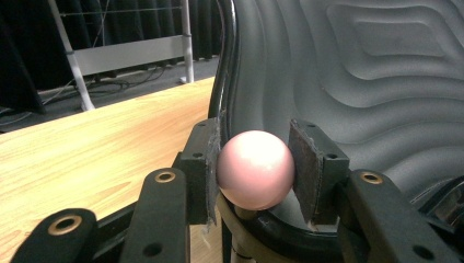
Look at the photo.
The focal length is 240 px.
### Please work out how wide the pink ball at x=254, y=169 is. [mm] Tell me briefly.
The physical width of the pink ball at x=254, y=169 comes out to 32 mm.

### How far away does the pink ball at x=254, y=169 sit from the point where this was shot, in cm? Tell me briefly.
The pink ball at x=254, y=169 appears at a camera distance of 8.7 cm.

